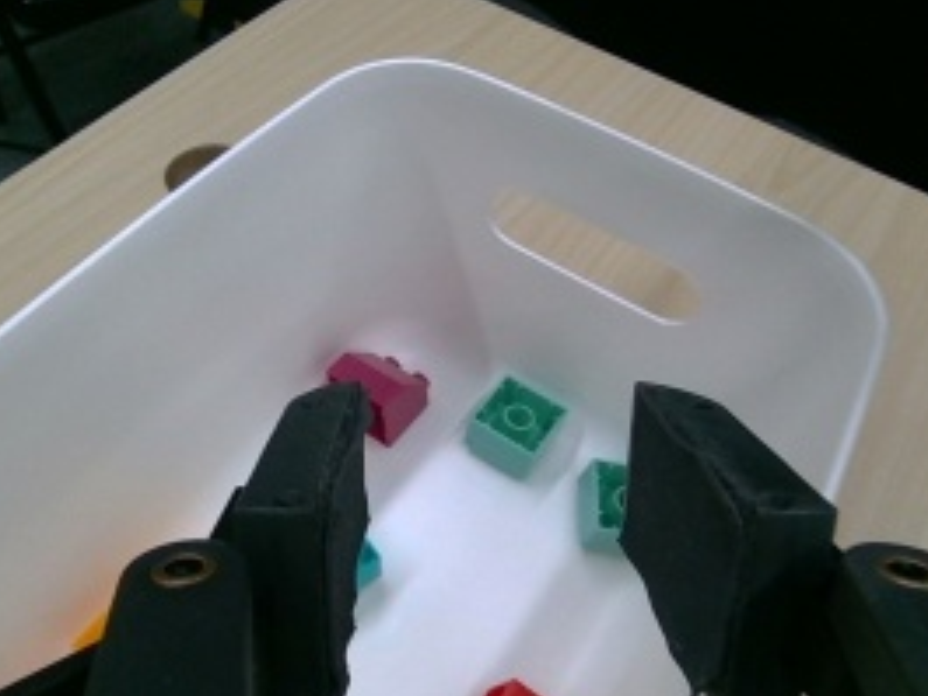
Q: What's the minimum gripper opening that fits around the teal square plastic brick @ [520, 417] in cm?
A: 3.1
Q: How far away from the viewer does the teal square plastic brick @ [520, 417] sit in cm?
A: 32.7
